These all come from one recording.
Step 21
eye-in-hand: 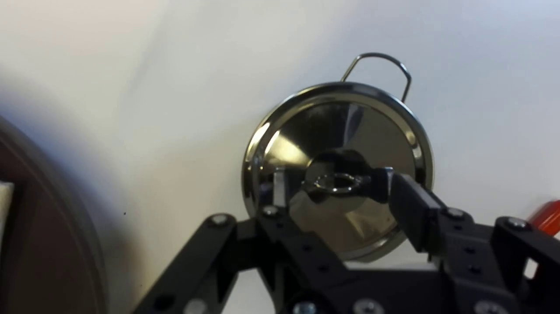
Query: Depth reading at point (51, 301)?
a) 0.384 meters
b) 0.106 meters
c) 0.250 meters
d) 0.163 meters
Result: c
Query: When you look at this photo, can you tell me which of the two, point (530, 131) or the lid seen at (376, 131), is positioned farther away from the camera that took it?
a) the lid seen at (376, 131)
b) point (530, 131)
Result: b
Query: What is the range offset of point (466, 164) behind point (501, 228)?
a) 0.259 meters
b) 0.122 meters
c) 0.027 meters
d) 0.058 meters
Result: b
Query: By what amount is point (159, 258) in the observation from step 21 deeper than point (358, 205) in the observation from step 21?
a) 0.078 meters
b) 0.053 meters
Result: b
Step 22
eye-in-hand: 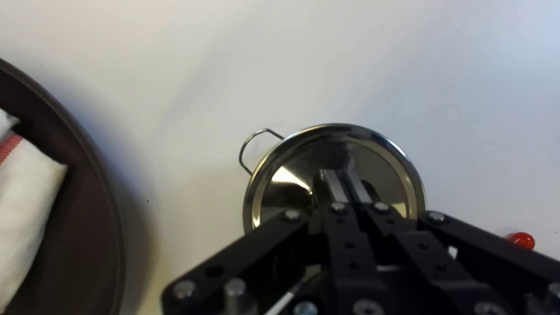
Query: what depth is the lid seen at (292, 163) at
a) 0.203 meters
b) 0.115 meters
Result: a
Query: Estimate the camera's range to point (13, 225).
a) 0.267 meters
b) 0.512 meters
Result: a
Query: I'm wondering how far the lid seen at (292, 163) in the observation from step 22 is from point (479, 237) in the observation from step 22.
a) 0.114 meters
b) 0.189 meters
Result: a
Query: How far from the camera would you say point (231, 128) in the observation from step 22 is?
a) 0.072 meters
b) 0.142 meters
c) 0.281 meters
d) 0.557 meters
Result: c
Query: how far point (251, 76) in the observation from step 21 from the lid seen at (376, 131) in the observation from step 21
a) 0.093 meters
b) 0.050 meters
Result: a
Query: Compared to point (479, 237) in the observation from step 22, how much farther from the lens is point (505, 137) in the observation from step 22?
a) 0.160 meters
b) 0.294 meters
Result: a
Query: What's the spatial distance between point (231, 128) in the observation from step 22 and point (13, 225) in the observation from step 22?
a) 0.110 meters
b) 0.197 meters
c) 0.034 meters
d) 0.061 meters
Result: b
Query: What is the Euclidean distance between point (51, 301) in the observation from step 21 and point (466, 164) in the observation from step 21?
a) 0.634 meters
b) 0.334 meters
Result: b
